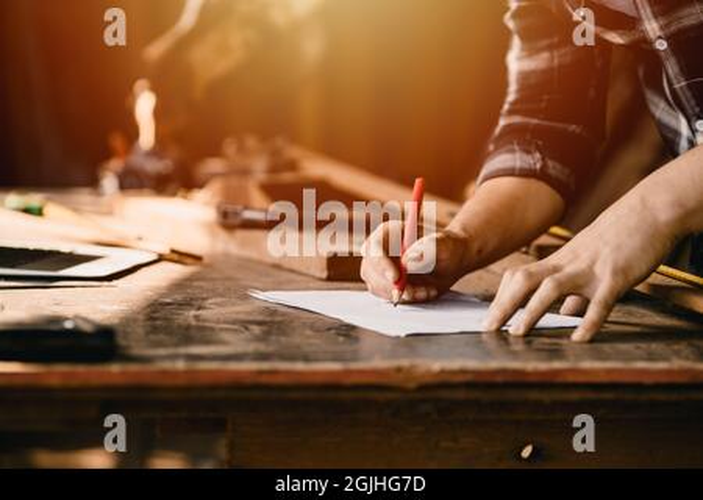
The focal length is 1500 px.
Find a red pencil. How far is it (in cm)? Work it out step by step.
Location: (410, 236)
Endpoints: (396, 305), (421, 177)
Apparent size = √((421 - 396)² + (305 - 177)²) = 130 px
Actual size ≈ 12.7 cm
Depth = focal length · actual size / apparent size = 1500 · 12.7 / 130 = 146.5 cm
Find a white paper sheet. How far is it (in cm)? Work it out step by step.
Location: (402, 316)
Endpoints: (252, 294), (577, 325)
Apparent size = √((577 - 252)² + (325 - 294)²) = 326 px
Actual size ≈ 30.8 cm
Depth = focal length · actual size / apparent size = 1500 · 30.8 / 326 = 141.7 cm
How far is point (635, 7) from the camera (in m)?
1.59
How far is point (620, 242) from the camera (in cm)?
134.8
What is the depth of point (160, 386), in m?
1.16
